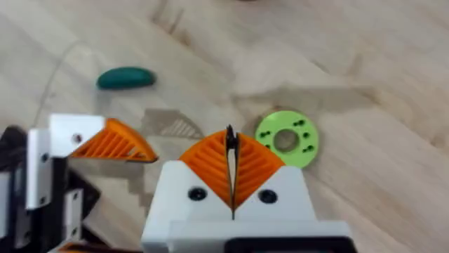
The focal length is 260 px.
How much length does the dark green vegetable at (x=126, y=77) have? I need it in mm.
85 millimetres

80 millimetres: is the dark green vegetable at (x=126, y=77) wider than that?
no

Give me the depth of the dark green vegetable at (x=126, y=77). I need it in mm.
376 millimetres

